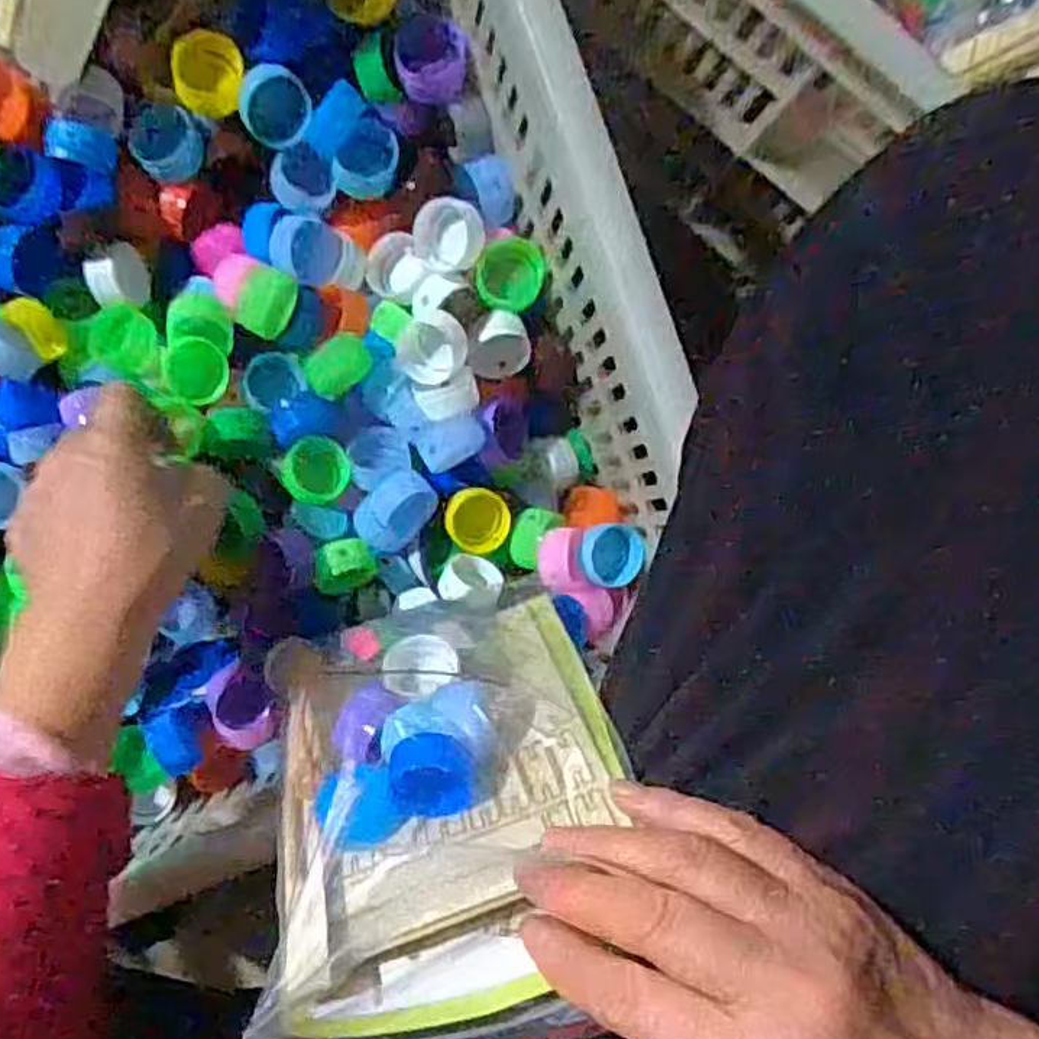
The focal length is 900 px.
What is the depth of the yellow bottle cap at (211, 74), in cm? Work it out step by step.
Endpoints: (207, 29), (207, 120)
Physical size ≈ 4.3 cm
Size in pixels = 120 - 29 = 91 px
Distance = focal length · physical size / size in pixels = 900 · 4.3 / 91 = 42.5 cm
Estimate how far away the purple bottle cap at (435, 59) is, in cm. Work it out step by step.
Endpoints: (430, 13), (430, 106)
Physical size ≈ 4.3 cm
Size in pixels = 106 - 13 = 93 px
Distance = focal length · physical size / size in pixels = 900 · 4.3 / 93 = 41.6 cm
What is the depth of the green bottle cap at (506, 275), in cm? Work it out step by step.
Endpoints: (513, 234), (513, 313)
Physical size ≈ 3.9 cm
Size in pixels = 313 - 234 = 79 px
Distance = focal length · physical size / size in pixels = 900 · 3.9 / 79 = 44.4 cm
